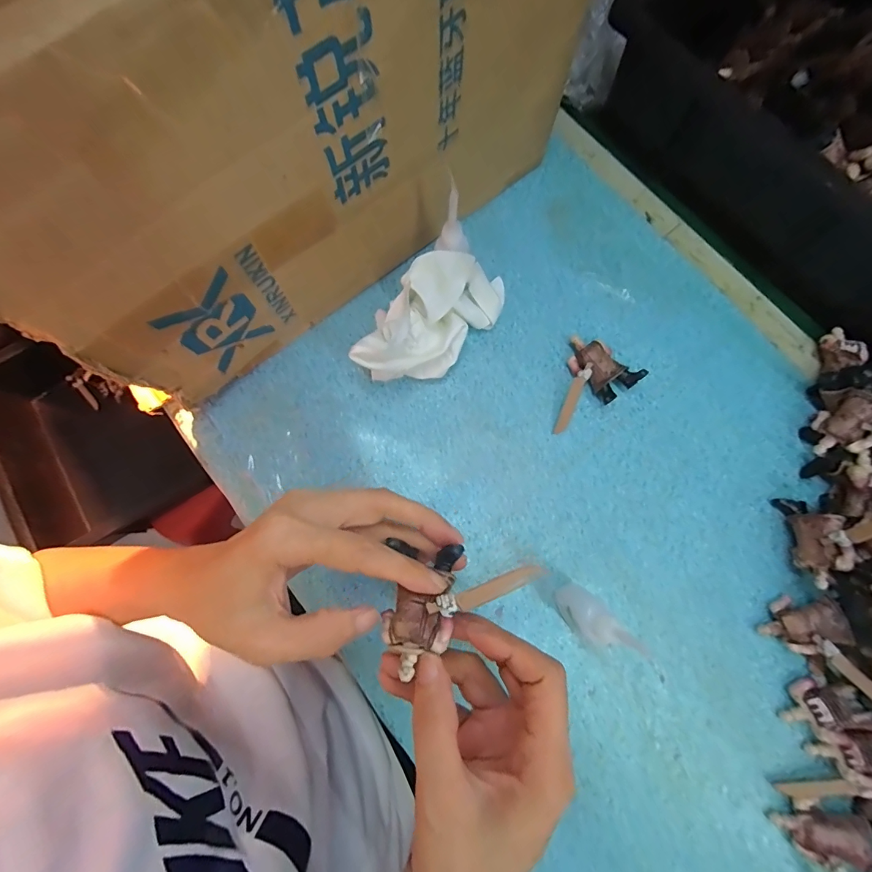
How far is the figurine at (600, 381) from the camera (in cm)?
31.9
